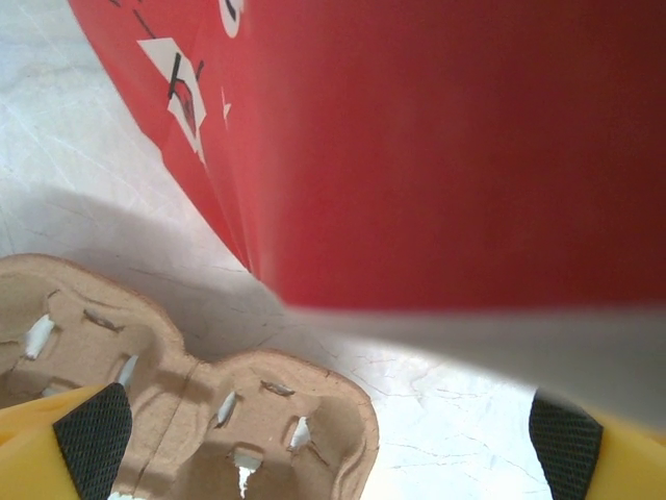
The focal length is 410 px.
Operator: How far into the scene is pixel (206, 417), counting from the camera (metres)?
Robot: Pixel (206, 417) appears at a camera distance of 0.196 metres.
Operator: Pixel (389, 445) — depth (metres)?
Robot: From the viewpoint of this photo, pixel (389, 445) is 0.268 metres away.
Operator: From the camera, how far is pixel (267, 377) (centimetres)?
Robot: From the lens, pixel (267, 377) is about 24.2 centimetres away.
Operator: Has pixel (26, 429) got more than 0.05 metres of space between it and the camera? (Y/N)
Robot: Y
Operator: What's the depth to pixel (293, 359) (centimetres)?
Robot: From the viewpoint of this photo, pixel (293, 359) is 20.2 centimetres away.
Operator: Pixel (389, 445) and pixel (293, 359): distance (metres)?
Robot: The vector from pixel (389, 445) to pixel (293, 359) has a length of 0.115 metres.
